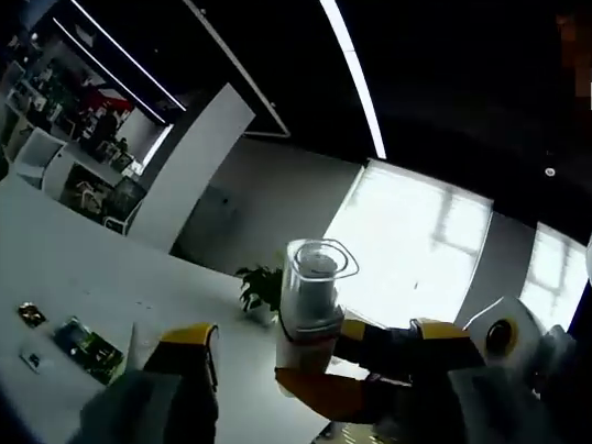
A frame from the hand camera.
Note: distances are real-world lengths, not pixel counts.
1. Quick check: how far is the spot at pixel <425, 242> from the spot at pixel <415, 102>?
1.486 m.
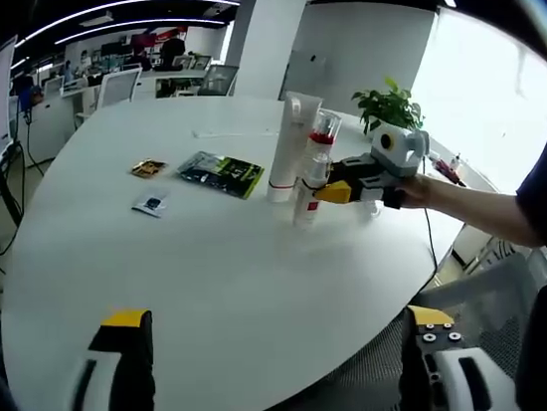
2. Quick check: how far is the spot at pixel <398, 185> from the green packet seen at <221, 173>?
0.314 m.
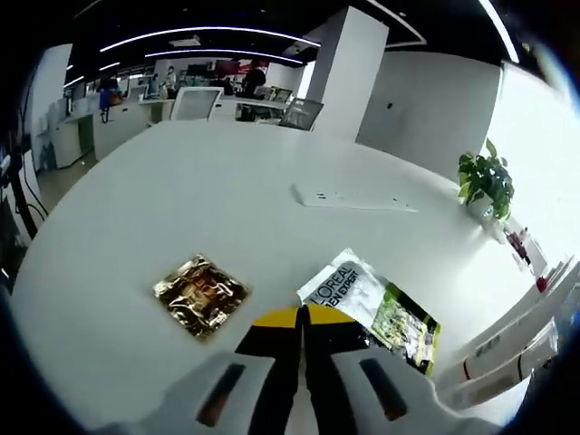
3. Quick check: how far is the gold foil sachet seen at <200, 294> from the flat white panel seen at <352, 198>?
0.292 m.
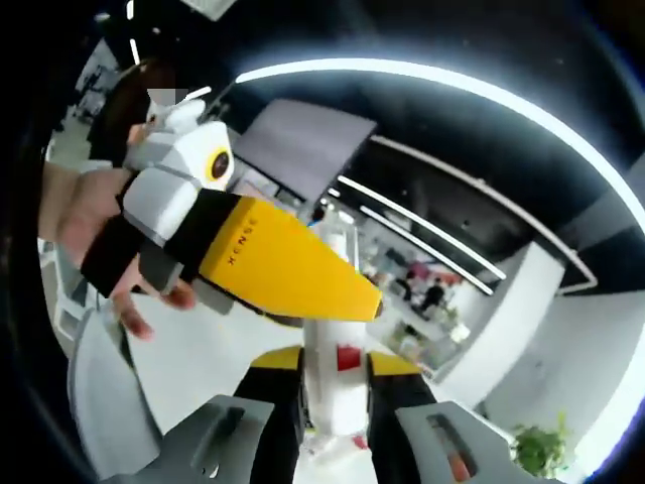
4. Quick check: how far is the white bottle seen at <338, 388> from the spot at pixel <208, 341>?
0.518 m.
